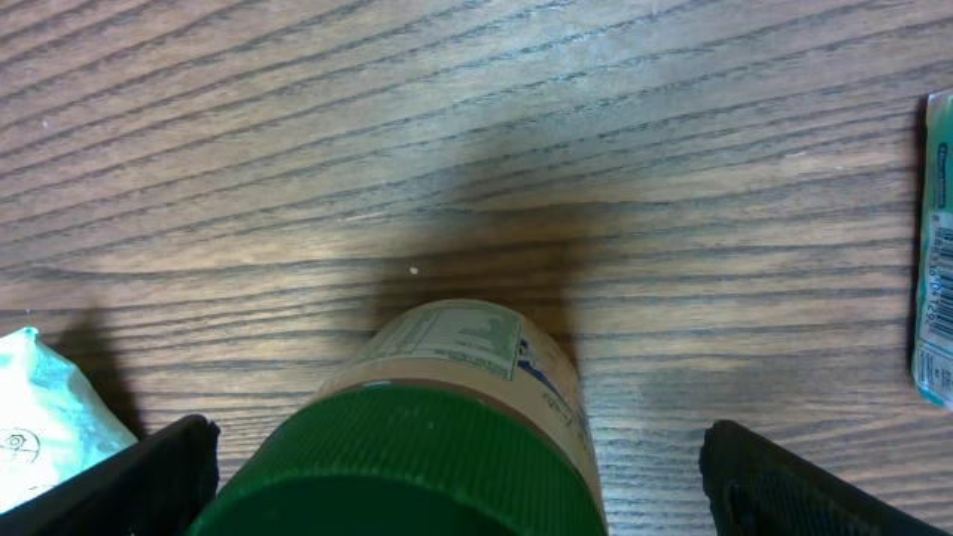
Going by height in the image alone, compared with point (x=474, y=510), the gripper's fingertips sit higher.
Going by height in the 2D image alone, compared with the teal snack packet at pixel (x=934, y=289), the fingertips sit lower.
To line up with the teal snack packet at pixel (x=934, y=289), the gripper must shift right.
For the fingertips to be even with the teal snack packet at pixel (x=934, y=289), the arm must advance 0.03 meters.
